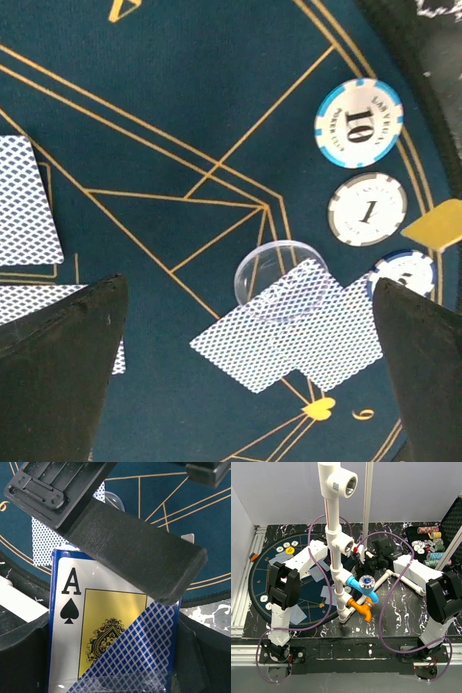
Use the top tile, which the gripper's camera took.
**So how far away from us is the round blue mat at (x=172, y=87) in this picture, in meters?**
0.174 m.

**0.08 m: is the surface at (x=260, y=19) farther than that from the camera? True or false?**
True.

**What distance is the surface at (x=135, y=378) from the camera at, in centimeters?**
24.8 cm.

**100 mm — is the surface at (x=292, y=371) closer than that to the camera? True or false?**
False.

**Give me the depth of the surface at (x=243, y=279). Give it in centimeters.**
22.0 cm.

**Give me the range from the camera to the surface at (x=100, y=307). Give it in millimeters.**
126 mm.

